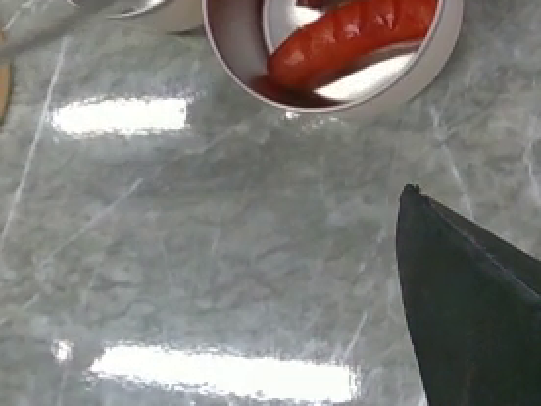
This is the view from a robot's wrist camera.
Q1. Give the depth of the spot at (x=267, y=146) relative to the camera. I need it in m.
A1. 0.429 metres.

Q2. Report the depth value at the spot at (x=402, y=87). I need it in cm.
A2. 35.5 centimetres.

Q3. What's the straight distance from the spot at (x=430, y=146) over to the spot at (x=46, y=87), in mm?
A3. 245 millimetres.

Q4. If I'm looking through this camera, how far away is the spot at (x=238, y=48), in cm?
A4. 38.7 centimetres.

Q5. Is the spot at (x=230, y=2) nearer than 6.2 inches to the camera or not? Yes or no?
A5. No.

